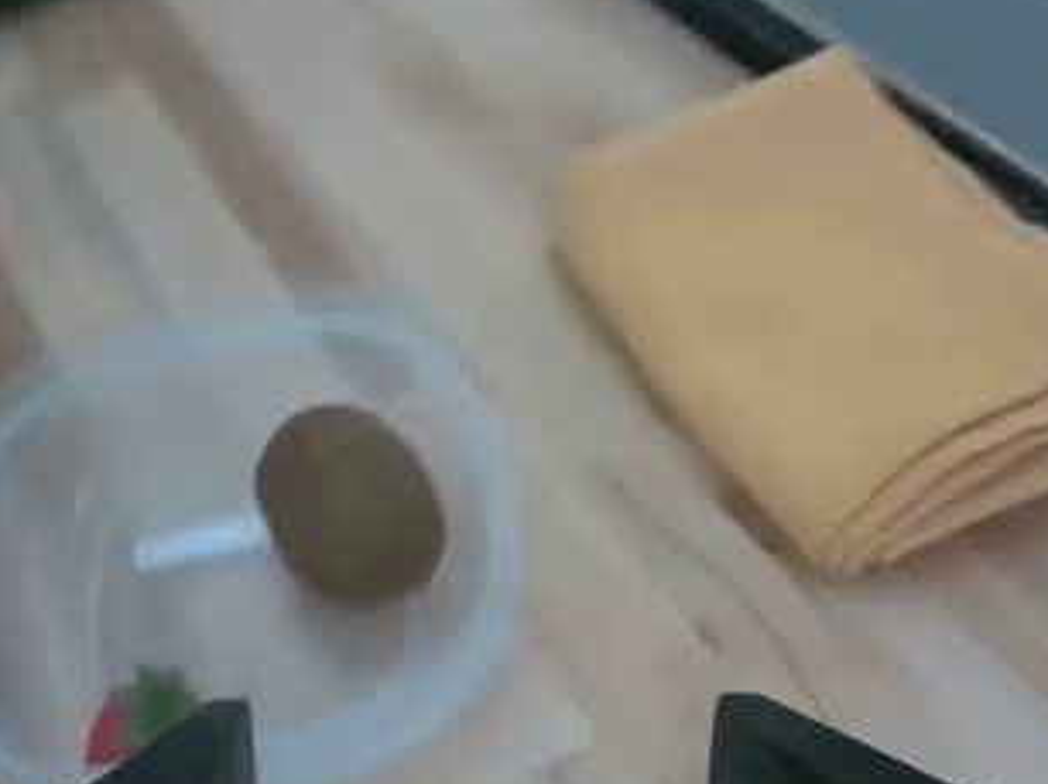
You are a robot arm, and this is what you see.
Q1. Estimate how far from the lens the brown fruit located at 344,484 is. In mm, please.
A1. 321

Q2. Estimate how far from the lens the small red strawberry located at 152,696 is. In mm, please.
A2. 330

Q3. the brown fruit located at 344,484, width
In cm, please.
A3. 4.8

